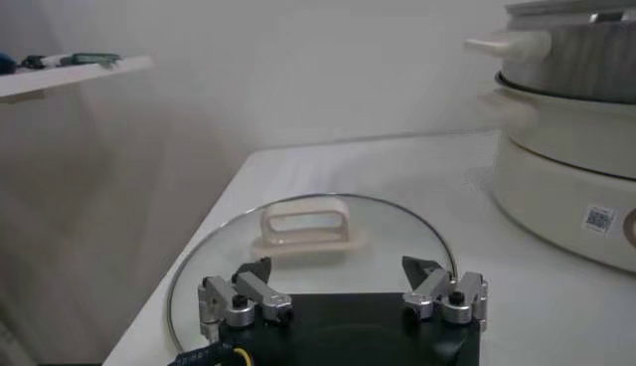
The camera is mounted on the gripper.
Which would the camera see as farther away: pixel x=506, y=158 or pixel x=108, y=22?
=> My answer is pixel x=108, y=22.
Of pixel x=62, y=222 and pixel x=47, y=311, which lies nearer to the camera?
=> pixel x=62, y=222
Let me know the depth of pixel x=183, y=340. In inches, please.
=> Roughly 10.6 inches.
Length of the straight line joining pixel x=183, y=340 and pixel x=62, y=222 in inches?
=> The distance is about 28.9 inches.
